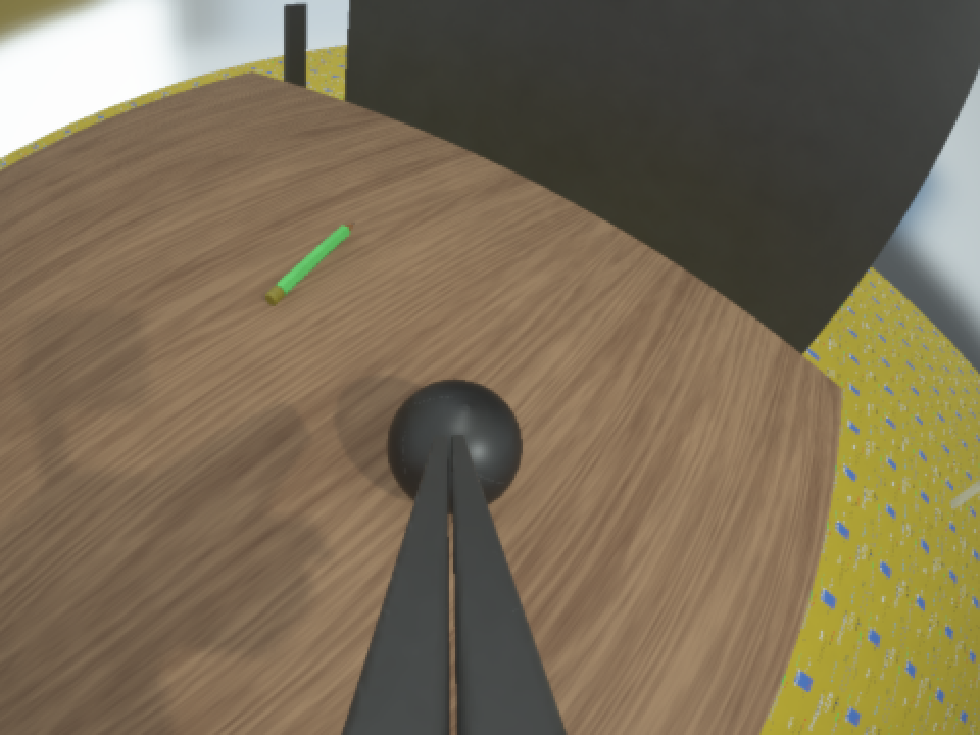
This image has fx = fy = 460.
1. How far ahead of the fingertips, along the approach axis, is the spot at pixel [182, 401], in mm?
89 millimeters
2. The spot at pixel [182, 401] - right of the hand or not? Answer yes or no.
No
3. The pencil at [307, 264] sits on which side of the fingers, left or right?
Left
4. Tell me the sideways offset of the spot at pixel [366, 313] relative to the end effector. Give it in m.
Left: 0.049 meters
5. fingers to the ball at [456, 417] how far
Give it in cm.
4.5 centimeters
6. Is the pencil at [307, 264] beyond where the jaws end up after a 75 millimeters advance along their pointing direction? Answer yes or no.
Yes
